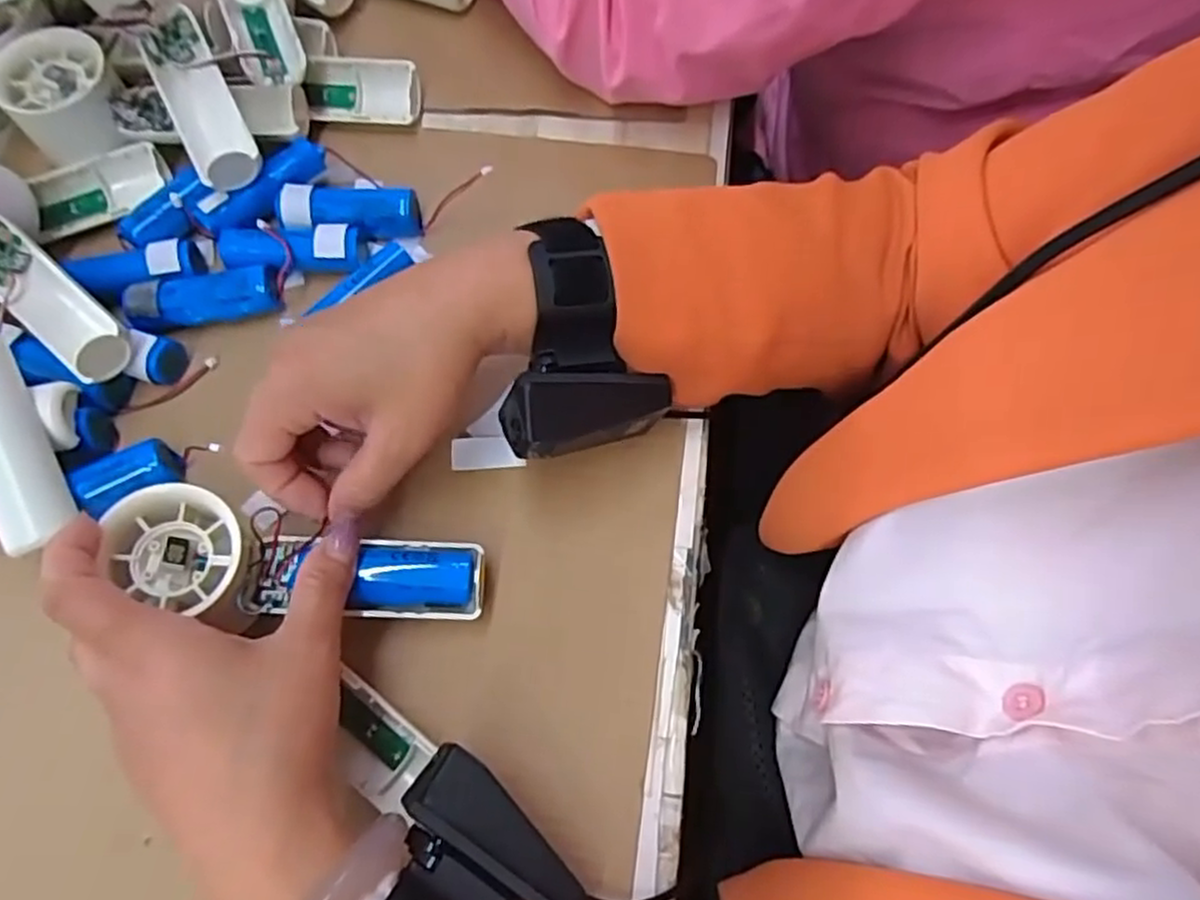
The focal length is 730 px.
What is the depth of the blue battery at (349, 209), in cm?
38.8
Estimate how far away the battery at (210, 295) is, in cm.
36.9
